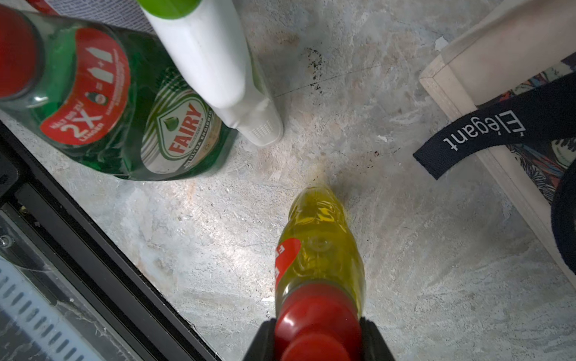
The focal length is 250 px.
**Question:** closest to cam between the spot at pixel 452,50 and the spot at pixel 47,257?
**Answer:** the spot at pixel 452,50

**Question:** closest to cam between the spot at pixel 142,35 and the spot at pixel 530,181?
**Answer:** the spot at pixel 142,35

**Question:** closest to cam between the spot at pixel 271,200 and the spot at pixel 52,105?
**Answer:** the spot at pixel 52,105

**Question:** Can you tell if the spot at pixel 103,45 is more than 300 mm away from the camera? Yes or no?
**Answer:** no

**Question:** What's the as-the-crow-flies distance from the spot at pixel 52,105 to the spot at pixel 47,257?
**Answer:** 273 mm

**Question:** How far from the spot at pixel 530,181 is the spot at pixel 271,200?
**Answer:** 273 mm

